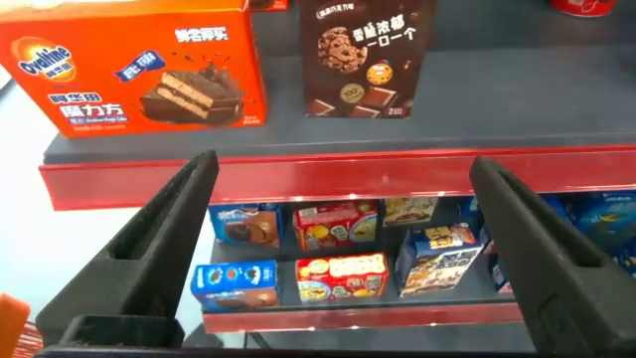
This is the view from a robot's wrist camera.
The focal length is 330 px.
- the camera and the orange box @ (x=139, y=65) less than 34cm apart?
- yes
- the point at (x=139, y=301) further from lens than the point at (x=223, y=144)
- no
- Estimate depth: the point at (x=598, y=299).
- around 7cm
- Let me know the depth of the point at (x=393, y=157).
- around 20cm
